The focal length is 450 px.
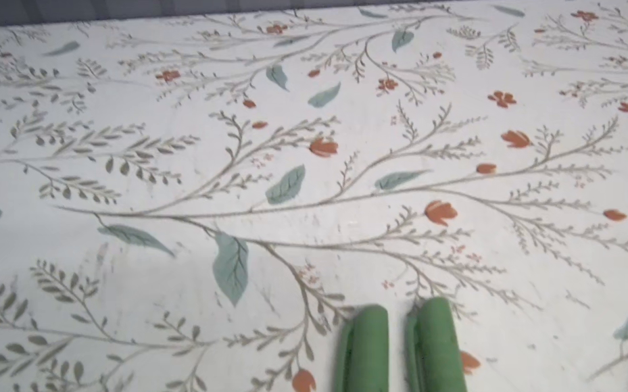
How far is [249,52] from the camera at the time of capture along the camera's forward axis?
33.6 centimetres

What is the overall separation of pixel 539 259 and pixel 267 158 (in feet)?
0.460

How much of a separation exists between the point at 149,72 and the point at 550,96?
255 mm

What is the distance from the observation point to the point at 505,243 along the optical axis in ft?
0.639

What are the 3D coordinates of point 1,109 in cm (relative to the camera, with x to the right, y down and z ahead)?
(-18.8, -4.7, 29.3)

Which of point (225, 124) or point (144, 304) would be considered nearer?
point (144, 304)

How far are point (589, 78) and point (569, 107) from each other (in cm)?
4.1

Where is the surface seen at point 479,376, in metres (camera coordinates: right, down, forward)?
(0.058, 0.059, 0.150)

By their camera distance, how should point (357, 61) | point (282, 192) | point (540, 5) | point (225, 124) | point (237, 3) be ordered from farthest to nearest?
point (237, 3) → point (540, 5) → point (357, 61) → point (225, 124) → point (282, 192)

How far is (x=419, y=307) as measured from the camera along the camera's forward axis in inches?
6.80

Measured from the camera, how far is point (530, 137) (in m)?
0.251

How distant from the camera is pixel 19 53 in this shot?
34.5 cm

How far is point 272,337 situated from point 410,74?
0.660ft

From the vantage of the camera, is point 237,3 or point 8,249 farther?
point 237,3

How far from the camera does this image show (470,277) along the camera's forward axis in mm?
182

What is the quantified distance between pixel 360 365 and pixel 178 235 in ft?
0.342

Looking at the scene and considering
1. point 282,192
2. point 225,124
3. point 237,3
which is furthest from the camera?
point 237,3

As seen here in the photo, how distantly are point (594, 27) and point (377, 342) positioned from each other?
0.315 metres

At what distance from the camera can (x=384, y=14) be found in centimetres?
37.6

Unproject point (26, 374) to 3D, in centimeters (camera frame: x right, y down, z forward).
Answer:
(-10.2, 6.0, 15.9)

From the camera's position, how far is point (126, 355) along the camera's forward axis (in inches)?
6.41

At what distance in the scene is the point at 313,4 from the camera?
439 mm

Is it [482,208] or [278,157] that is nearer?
[482,208]
